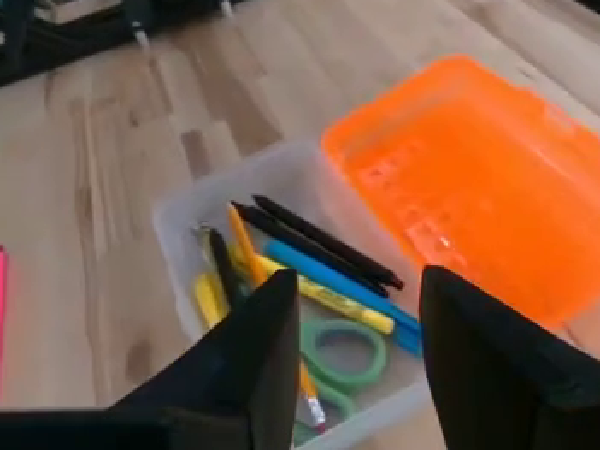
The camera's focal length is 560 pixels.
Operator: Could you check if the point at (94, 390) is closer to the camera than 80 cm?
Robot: yes
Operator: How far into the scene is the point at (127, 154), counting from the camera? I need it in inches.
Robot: Around 20.1 in.
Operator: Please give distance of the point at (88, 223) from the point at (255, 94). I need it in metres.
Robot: Somewhere around 0.197 m.
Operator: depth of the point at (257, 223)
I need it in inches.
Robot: Approximately 15.9 in.
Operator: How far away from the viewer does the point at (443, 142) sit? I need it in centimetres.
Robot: Somewhere near 42.0 cm.
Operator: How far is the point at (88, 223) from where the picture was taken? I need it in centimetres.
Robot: Roughly 45.8 cm from the viewpoint.
